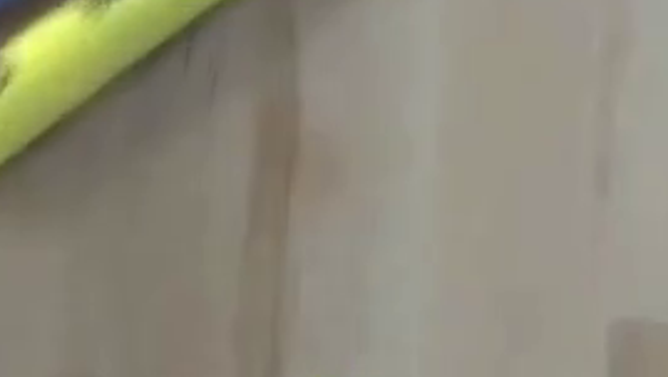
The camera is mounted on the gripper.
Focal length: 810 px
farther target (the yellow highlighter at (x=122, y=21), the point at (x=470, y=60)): point at (x=470, y=60)
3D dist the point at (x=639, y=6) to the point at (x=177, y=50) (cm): 11.6
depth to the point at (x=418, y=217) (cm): 19.2
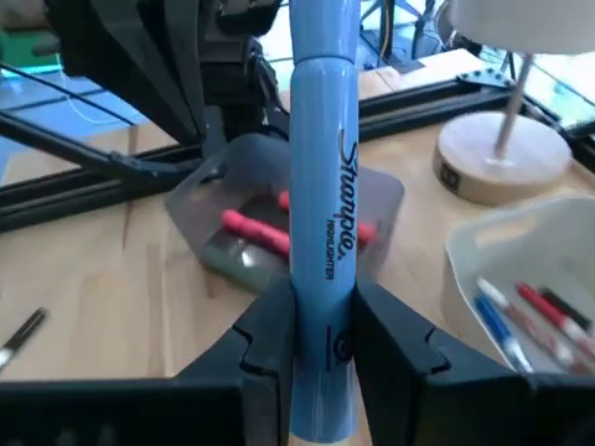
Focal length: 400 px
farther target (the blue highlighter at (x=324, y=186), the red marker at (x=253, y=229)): red marker
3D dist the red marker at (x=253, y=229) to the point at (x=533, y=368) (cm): 25.5
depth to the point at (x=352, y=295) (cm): 9.5
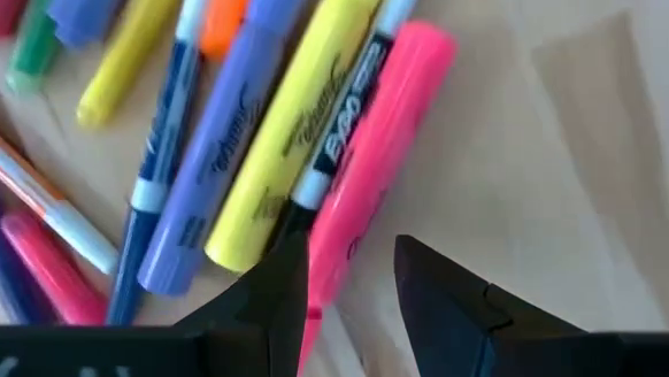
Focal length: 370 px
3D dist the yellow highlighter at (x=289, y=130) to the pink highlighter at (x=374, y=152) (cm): 2.7
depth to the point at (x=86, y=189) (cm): 13.8
